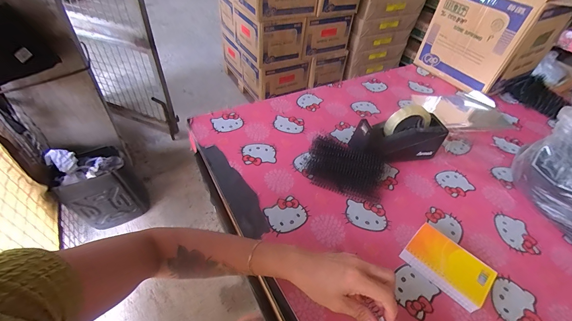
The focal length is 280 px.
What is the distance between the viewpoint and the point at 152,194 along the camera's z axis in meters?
1.684

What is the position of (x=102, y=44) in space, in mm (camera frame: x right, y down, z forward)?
(-1141, -719, 1727)

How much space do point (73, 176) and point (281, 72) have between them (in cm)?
146.6

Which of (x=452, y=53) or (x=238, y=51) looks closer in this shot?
(x=452, y=53)

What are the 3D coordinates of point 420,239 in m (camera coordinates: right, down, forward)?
(0.243, 0.143, 0.502)

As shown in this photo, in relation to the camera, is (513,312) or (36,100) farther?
(36,100)

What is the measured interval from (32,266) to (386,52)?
2.819 meters

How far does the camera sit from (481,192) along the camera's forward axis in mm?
638

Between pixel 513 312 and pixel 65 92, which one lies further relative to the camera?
pixel 65 92

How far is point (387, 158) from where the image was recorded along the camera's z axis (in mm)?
641

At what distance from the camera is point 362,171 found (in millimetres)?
620

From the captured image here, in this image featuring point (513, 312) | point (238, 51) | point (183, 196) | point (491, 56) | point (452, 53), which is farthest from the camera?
point (238, 51)

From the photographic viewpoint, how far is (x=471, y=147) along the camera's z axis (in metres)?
0.752

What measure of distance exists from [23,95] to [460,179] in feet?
5.145

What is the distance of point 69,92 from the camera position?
120.4 centimetres

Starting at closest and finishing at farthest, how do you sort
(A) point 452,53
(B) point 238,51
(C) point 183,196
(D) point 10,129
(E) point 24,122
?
(A) point 452,53
(D) point 10,129
(E) point 24,122
(C) point 183,196
(B) point 238,51

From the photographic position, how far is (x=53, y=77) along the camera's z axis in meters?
1.119

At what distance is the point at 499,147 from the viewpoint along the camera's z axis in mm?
766

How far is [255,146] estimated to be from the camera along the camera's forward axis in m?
0.678

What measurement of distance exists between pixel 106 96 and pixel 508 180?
2503 mm

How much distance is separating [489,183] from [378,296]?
1.655 ft

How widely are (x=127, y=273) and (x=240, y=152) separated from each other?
14.37 inches

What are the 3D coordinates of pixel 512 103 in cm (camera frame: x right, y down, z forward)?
(76.2, -19.3, 93.6)
